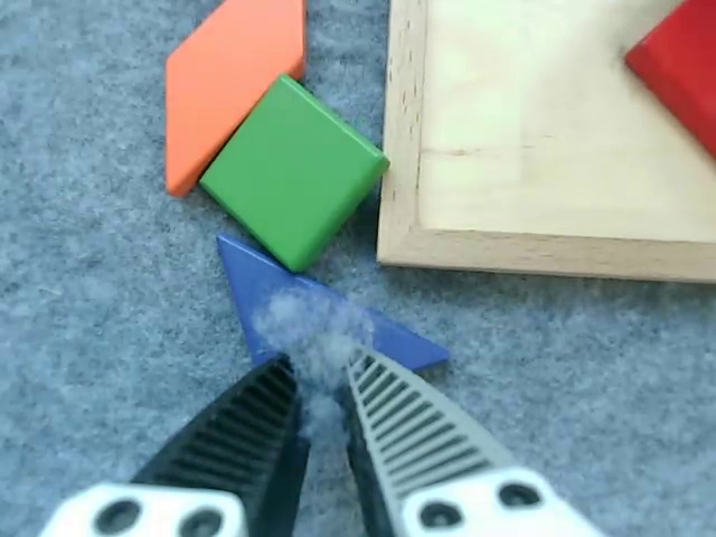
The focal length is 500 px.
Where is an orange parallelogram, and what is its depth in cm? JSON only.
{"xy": [229, 84], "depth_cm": 12.6}
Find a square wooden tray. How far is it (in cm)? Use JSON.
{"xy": [403, 168], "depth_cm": 12.8}
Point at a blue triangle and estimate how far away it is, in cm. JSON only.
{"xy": [326, 319], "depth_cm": 12.0}
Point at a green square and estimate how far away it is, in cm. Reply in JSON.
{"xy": [293, 168], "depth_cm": 11.9}
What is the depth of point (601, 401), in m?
0.13
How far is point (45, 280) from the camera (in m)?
0.13
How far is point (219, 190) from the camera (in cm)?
12.5
